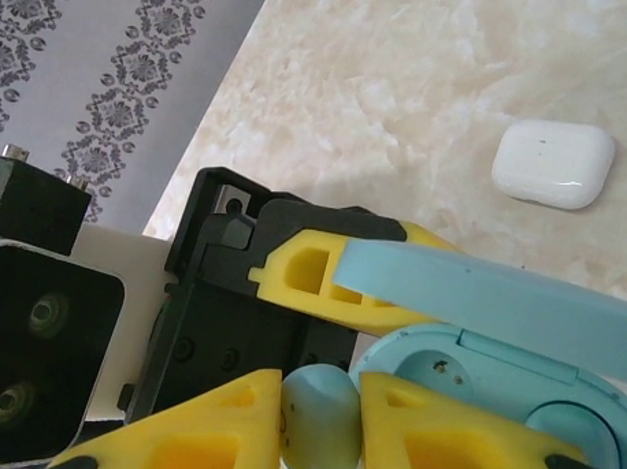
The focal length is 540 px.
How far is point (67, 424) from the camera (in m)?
0.115
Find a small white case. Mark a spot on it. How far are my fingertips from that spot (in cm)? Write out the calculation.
Where the fingertips would meet: at (321, 400), depth ≈ 9.3 cm
Small white case: at (551, 163), depth ≈ 27.4 cm
Forward = object depth − fingertip depth = 27.4 − 9.3 = 18.1 cm
Right of the fingertips ≈ 11.9 cm
Down from the fingertips ≈ -5.3 cm
Straight-line distance = √(forward² + right² + down²) = √(18.1² + 11.9² + (-5.3)²) = 22.3 cm
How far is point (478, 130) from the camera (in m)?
0.339
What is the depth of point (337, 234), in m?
0.127
